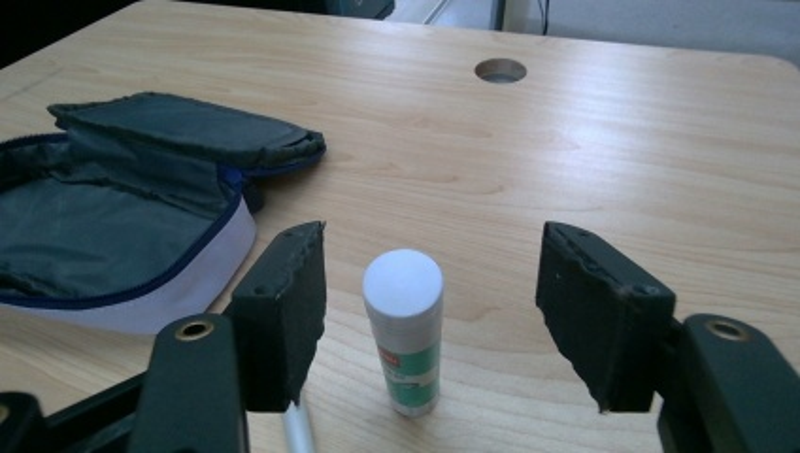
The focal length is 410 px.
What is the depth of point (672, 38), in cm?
164.1
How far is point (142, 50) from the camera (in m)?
0.484
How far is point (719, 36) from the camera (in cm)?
160.6
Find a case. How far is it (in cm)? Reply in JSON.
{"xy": [114, 206], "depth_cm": 29.2}
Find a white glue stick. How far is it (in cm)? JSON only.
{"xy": [404, 344], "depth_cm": 13.4}
